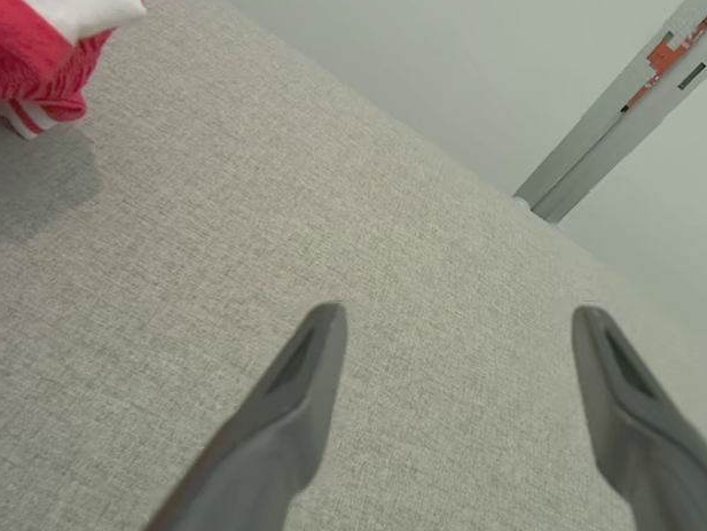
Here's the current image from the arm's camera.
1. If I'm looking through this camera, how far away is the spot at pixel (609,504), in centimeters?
23.4 centimeters.
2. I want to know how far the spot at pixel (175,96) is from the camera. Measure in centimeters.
28.5 centimeters.
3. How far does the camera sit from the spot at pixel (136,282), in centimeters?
20.6 centimeters.
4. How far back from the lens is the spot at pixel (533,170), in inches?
26.8 inches.
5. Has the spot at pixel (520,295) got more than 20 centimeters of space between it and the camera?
Yes.
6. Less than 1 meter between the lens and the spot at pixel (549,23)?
Yes.
